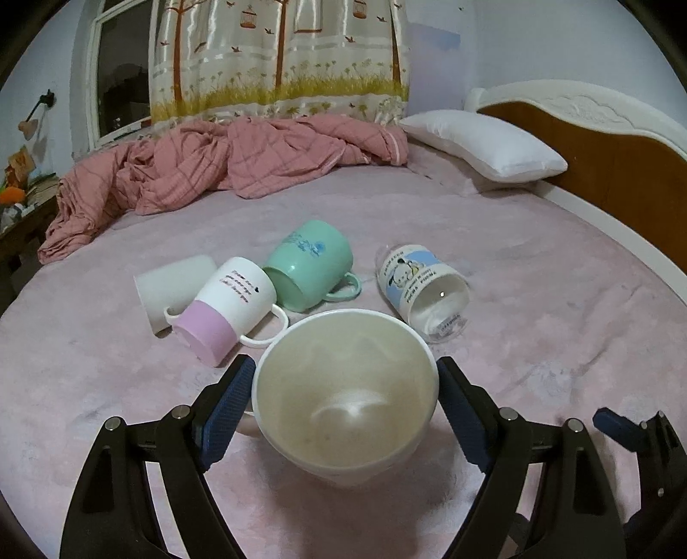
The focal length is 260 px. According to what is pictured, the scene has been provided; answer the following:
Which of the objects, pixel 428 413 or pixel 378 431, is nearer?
pixel 428 413

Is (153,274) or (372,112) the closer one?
(153,274)

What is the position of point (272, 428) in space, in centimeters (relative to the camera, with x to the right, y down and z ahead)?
(-3.2, 6.3, 10.3)

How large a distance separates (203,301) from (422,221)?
46.4 cm

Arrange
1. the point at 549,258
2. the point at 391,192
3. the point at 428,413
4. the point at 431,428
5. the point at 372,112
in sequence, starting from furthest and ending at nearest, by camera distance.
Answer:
the point at 372,112
the point at 391,192
the point at 549,258
the point at 431,428
the point at 428,413

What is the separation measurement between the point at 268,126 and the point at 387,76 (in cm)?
58.3

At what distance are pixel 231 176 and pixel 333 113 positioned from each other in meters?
0.554

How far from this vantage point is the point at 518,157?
0.602 m

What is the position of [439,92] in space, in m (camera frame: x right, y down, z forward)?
(0.503, -1.025, 1.051)

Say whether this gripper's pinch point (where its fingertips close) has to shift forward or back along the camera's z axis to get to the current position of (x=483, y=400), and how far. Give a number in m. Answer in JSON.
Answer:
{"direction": "back", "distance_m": 0.055}

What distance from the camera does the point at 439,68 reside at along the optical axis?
38.08 inches

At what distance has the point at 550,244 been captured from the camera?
46.4 centimetres

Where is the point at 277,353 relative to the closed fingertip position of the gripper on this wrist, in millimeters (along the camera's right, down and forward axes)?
(-31, -3, -11)

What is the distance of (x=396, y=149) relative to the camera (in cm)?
95.7

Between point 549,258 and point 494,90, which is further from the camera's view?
point 494,90

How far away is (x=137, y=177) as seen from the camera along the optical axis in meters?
0.698

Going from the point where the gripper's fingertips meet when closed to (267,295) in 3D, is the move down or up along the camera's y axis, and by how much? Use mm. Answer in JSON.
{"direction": "up", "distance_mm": 25}

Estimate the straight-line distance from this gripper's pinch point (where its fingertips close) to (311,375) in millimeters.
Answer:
23

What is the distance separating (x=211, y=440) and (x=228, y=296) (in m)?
0.203

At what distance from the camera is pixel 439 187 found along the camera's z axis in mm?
792

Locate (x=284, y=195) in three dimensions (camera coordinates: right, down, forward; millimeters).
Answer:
(-173, -266, 725)

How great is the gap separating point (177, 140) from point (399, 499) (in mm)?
1070

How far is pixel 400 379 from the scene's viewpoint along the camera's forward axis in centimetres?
13.2

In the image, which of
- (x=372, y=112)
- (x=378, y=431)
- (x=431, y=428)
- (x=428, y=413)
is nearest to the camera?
(x=428, y=413)

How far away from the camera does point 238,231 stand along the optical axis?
528 mm

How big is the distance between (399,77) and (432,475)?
4.439 feet

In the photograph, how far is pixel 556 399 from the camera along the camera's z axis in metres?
0.182
